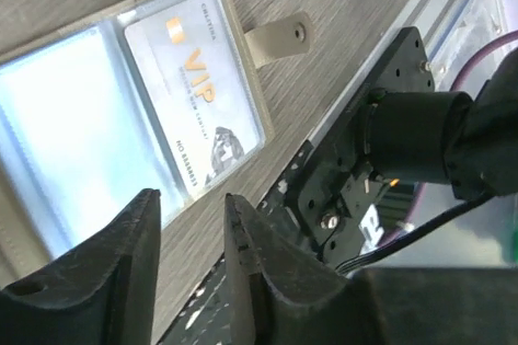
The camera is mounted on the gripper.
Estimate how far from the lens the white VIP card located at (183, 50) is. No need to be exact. Approximately 22 cm
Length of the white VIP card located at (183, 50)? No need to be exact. Approximately 9 cm
